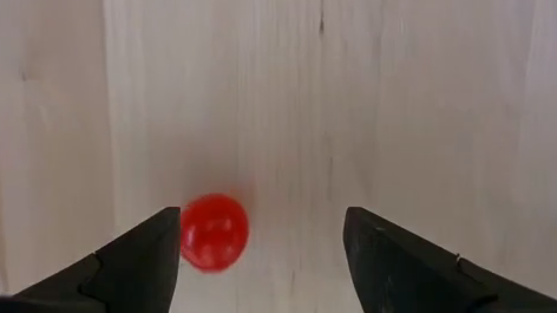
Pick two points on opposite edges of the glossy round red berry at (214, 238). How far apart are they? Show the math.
Real size ~ 2.5 cm
Opposite edges: (214, 193), (214, 272)
Apparent size = 272 - 193 = 79 px
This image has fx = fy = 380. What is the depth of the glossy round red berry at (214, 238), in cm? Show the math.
Depth = focal length * real size / apparent size = 380 * 2.5 / 79 = 12.0 cm
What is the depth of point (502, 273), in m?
0.128
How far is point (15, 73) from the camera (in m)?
0.131
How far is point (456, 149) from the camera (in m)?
0.123
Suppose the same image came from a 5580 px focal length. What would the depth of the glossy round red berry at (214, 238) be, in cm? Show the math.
Depth = focal length * real size / apparent size = 5580 * 2.5 / 79 = 176.6 cm
